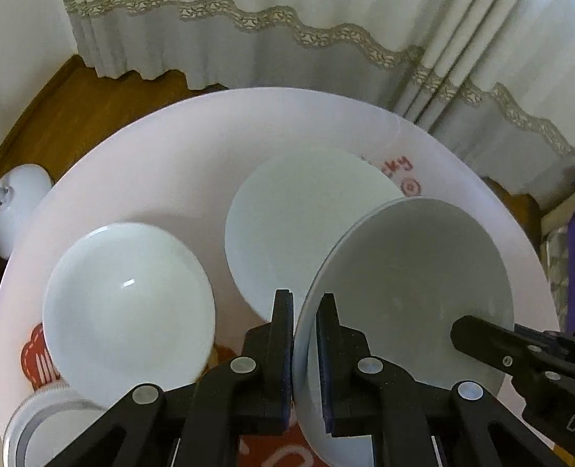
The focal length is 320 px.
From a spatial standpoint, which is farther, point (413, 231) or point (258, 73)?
point (258, 73)

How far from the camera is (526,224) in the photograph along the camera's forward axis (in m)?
1.18

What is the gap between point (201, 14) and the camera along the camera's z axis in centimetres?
90.3

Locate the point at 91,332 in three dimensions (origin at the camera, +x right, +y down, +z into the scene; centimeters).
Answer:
(-16.5, 8.4, 23.3)

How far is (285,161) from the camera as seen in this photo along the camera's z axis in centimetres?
26.7

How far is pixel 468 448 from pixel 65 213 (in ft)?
1.20

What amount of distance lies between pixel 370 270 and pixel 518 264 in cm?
30.9

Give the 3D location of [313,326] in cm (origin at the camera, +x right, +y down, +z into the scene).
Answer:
(0.9, 3.2, 10.9)

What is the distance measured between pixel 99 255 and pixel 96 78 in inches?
60.00

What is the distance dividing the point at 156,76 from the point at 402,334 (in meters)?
1.47

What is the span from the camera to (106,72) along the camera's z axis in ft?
4.02

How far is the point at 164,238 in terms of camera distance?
0.26 metres

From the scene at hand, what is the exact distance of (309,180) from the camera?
0.27 m

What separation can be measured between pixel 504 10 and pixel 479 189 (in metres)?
0.61

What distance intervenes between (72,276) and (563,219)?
1509 millimetres

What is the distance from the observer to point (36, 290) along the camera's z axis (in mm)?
254

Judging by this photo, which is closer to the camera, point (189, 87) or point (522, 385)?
point (522, 385)

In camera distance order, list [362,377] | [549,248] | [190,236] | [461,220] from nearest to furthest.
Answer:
[362,377]
[461,220]
[190,236]
[549,248]

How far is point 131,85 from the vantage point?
1287 millimetres

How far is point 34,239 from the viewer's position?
0.892 feet

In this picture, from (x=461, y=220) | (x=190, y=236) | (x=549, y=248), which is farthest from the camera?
(x=549, y=248)

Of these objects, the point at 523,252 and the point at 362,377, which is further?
the point at 523,252

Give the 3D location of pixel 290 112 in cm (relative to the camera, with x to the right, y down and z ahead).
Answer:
(0.3, -14.5, 37.7)
